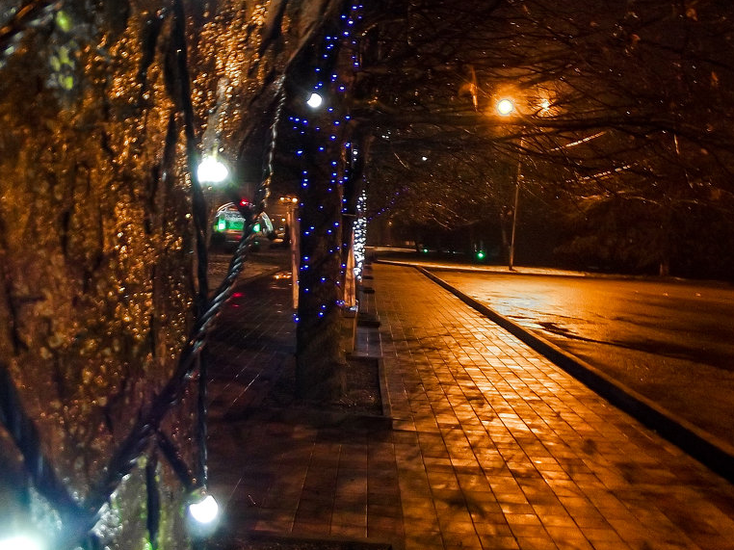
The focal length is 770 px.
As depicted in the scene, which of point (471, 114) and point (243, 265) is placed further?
point (471, 114)

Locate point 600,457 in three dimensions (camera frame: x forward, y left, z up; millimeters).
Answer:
(7492, -2241, -1749)

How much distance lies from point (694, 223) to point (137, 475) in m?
43.3

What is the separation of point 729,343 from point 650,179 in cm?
1199

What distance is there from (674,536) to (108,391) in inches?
213

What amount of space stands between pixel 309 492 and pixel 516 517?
1560 mm

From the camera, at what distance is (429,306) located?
2038 cm

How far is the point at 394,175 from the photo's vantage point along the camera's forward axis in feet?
50.6

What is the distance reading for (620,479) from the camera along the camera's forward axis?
22.5ft

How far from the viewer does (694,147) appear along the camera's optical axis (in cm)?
571

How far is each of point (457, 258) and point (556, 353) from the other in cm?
4445

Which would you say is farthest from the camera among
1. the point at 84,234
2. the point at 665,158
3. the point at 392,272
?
the point at 392,272

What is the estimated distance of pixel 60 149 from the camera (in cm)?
104

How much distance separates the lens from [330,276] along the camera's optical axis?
8.26m

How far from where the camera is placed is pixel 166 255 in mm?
1334

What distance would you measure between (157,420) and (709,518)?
5.87m

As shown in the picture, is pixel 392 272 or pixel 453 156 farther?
pixel 392 272

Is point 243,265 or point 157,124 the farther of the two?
point 243,265

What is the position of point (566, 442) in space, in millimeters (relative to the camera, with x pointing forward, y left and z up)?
(7909, -2028, -1703)

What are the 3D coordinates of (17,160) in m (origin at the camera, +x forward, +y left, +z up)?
(0.97, 0.45, 0.15)

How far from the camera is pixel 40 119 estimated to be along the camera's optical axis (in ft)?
3.28

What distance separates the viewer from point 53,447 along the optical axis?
3.32 feet

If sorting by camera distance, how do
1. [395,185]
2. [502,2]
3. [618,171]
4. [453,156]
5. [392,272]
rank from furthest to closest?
1. [392,272]
2. [395,185]
3. [453,156]
4. [502,2]
5. [618,171]
